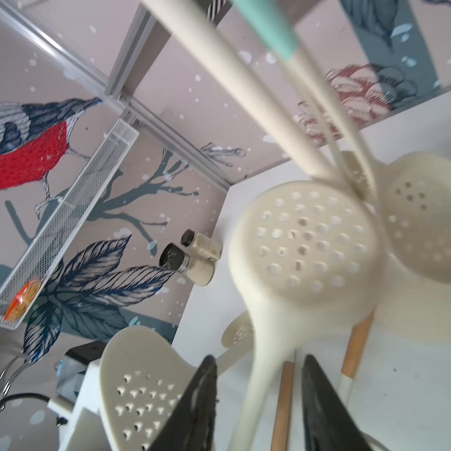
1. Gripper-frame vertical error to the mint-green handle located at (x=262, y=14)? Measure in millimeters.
For the arm to point straight at the mint-green handle located at (x=262, y=14), its up/down shift in gripper coordinates is 116 millimeters up.
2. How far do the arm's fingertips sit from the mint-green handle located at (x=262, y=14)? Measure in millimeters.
Around 144 millimeters to the mint-green handle located at (x=262, y=14).
